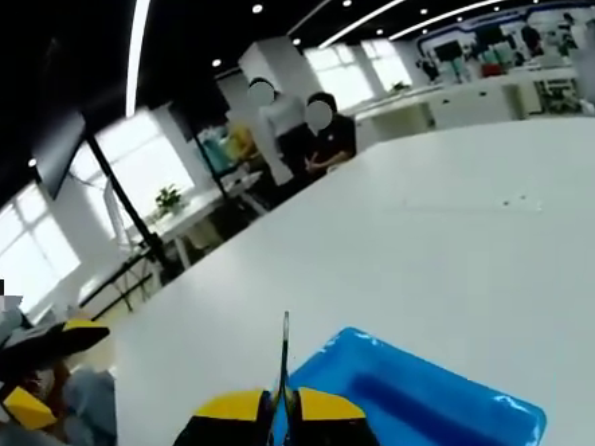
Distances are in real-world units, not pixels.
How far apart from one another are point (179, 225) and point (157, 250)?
1.07 m

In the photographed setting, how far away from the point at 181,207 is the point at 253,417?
3245mm

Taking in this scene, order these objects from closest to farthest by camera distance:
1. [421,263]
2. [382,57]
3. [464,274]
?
[464,274]
[421,263]
[382,57]

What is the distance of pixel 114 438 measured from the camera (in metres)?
0.57

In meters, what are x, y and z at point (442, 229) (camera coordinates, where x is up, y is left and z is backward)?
(-0.004, -0.207, -0.368)

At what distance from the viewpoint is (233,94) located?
4.34m

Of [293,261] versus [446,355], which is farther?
[293,261]

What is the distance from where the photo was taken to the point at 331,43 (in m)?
5.04

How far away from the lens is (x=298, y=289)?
15.73 inches

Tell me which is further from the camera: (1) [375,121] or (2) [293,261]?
(1) [375,121]

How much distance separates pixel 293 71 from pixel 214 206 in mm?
2723

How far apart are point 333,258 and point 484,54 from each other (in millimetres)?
5425

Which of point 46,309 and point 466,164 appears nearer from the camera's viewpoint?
point 466,164

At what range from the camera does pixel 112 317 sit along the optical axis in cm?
314.3

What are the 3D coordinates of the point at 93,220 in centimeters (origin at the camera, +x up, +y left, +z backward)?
(10.5, 298.1, -339.8)

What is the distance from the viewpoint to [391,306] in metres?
0.28

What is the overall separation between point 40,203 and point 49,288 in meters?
1.30

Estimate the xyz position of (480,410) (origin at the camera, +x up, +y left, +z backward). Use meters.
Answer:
(-0.100, -0.106, -0.109)

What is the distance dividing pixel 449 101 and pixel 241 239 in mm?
2312

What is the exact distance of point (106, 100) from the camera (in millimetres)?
3085

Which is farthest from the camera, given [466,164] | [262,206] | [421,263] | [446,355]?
[262,206]

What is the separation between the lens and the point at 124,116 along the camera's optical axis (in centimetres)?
360.5

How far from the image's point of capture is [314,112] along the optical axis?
2058 millimetres
